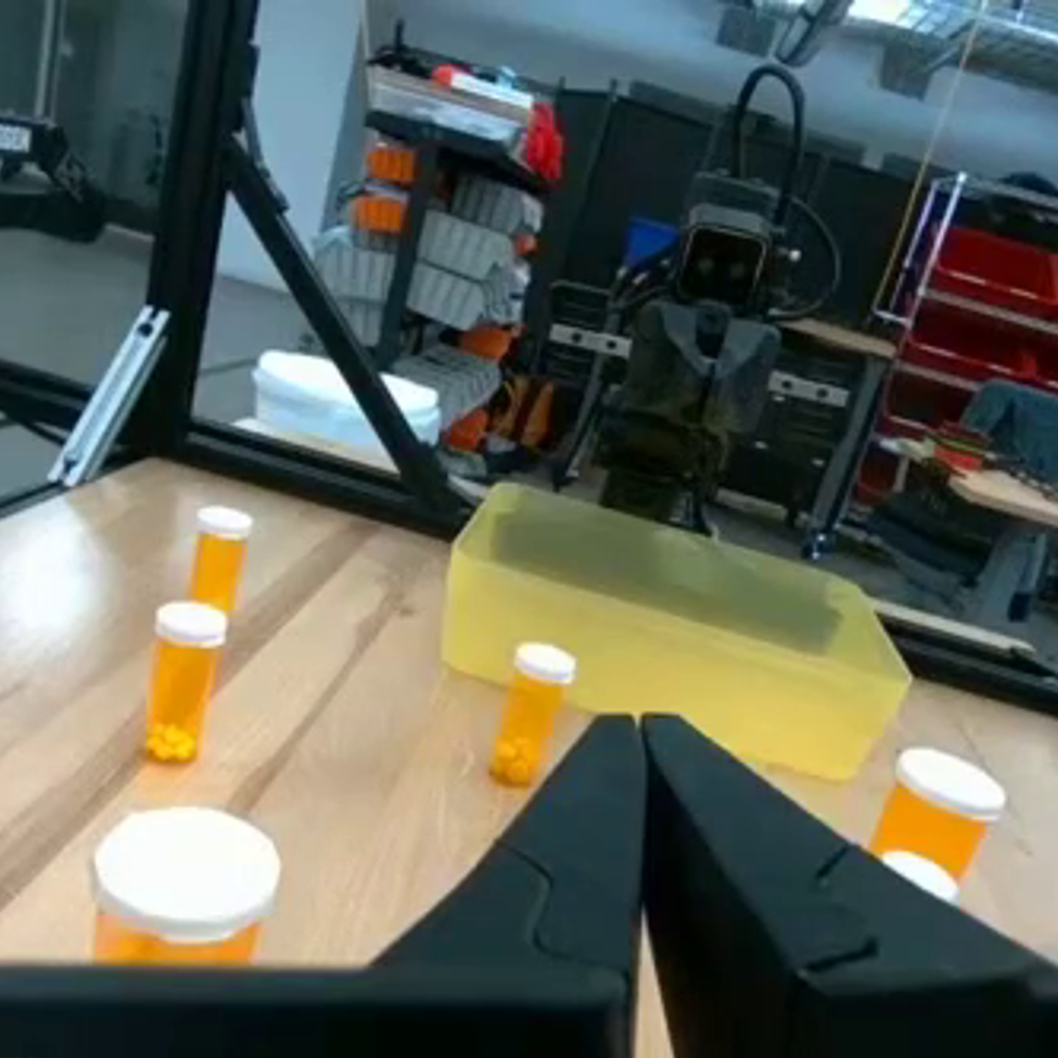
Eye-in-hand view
I need the small amber medicine bottle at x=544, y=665 at the white cap at x=185, y=868. Do I move it left or right in the picture? -> left
Does the white cap at x=185, y=868 measure wider than 6.5 centimeters? Answer yes or no. -> no
quick depth q: does the small amber medicine bottle need to go farther from the cam or closer to the cam to get to the white cap at x=185, y=868? -> closer
Compared to the small amber medicine bottle, is the white cap at x=185, y=868 down or up on screen? -> down
